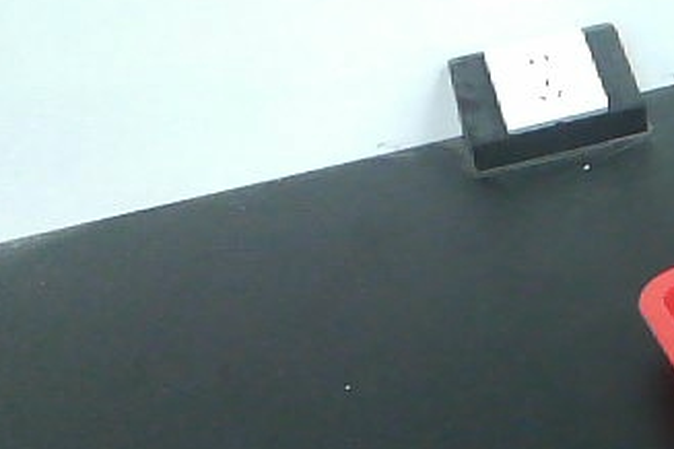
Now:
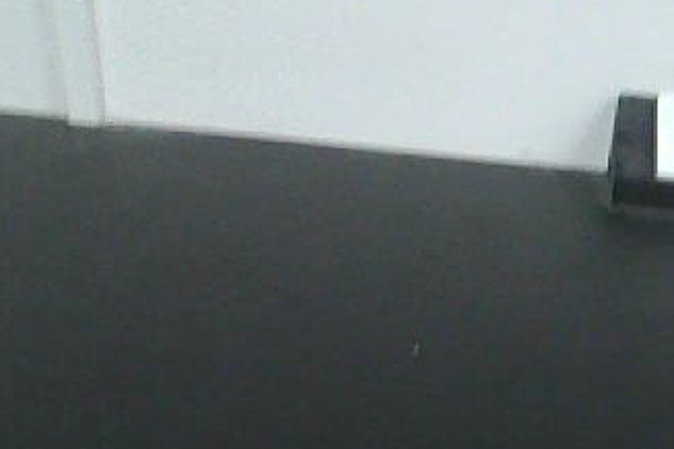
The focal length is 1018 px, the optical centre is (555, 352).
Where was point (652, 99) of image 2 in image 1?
[479, 58]
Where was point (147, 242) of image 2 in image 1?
[68, 362]
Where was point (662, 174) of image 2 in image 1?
[513, 128]
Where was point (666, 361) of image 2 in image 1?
[569, 316]
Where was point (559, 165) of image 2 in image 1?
[418, 145]
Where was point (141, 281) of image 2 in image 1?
[78, 404]
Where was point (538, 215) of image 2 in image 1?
[414, 205]
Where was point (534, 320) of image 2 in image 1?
[443, 316]
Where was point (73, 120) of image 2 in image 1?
out of view
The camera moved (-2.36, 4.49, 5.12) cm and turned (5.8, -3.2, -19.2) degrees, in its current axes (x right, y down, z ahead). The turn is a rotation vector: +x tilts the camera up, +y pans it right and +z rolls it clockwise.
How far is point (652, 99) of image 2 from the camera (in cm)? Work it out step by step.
In image 1: (479, 58)
Lens distortion: small
Without the rotation = (479, 58) rotated by (-5.8, 3.2, 19.2) degrees = (618, 166)
Shift in y = 166 - 99 = 67 px
Pixels from centre = 166 - 352 = -186 px
Depth = (focal length * move down - pixels from centre * move ahead) / shift = (1018 * 4.49 - (-186) * 5.12) / 67 = (4570.82 - (-952.32)) / 67 = 5523.14 / 67 = 82.4 cm
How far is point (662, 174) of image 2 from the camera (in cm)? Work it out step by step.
In image 1: (513, 128)
Lens distortion: small
Without the rotation = (513, 128) rotated by (-5.8, 3.2, 19.2) degrees = (627, 240)
Shift in y = 240 - 174 = 66 px
Pixels from centre = 240 - 352 = -112 px
Depth = (focal length * move down - pixels from centre * move ahead) / shift = (1018 * 4.49 - (-112) * 5.12) / 66 = (4570.82 - (-573.44)) / 66 = 5144.26 / 66 = 77.9 cm
